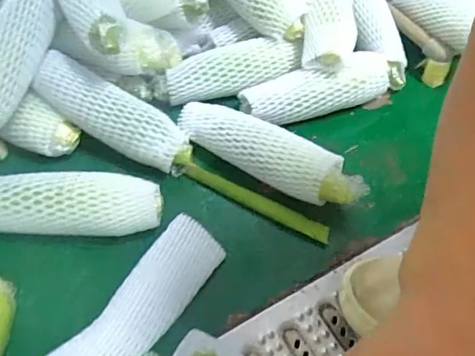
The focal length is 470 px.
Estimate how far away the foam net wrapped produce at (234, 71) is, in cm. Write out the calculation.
Endpoints: (167, 86), (301, 52)
Physical size ≈ 19.8 cm
Size in the image = √((301 - 167)² + (86 - 52)²) = 138 px
Distance from the camera = focal length × physical size / size in the image = 470 × 19.8 / 138 = 67.4 cm
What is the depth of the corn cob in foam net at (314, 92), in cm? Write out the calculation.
Endpoints: (240, 110), (388, 64)
Physical size ≈ 21.6 cm
Size in the image = √((388 - 240)² + (110 - 64)²) = 155 px
Distance from the camera = focal length × physical size / size in the image = 470 × 21.6 / 155 = 65.5 cm
